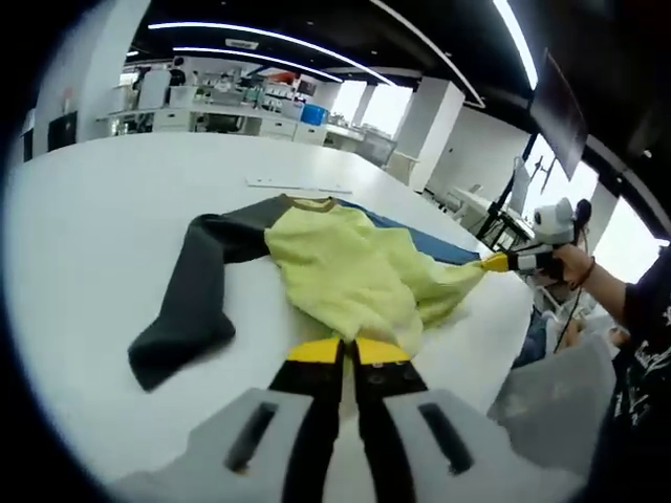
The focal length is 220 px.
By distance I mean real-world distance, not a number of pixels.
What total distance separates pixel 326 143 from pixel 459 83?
3.23 meters

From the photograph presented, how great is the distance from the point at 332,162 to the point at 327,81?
293.64 inches

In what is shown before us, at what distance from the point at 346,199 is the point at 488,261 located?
1.240 ft

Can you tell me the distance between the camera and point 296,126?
217.9 cm

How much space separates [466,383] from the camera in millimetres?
213

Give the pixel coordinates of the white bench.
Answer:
(73, 241)

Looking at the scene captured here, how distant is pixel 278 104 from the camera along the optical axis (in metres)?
4.61

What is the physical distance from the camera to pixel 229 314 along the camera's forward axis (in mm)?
198

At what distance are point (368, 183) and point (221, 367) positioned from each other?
0.74 metres

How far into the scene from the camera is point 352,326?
147 millimetres

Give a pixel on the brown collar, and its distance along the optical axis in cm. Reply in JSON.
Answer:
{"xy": [306, 202], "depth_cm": 45.2}

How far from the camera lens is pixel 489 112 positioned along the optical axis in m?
3.74

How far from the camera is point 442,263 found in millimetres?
467

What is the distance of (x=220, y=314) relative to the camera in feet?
0.57

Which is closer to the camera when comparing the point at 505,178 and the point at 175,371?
the point at 175,371

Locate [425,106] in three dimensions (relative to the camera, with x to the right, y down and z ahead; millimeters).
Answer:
(1686, -2935, 3753)

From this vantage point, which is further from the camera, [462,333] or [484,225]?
[484,225]

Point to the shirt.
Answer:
(351, 275)

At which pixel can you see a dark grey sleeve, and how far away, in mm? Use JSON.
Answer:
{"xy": [193, 304], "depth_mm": 172}

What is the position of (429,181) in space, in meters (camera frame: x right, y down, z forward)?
(2.174, -1.657, 5.242)

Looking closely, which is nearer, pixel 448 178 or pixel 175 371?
pixel 175 371
